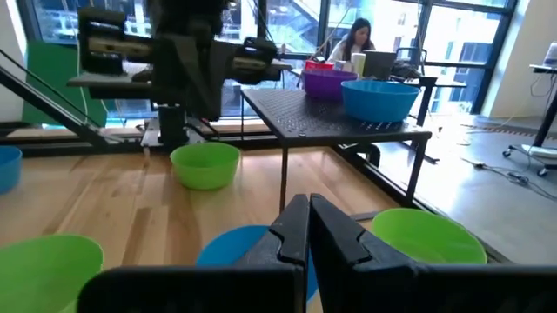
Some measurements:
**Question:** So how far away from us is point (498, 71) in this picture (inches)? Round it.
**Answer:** 174

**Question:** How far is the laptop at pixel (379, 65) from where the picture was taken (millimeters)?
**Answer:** 2411

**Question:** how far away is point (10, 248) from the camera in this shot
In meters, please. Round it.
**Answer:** 0.27

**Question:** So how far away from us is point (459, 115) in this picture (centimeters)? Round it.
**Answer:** 478

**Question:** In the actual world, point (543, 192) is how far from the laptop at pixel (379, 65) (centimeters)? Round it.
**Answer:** 191

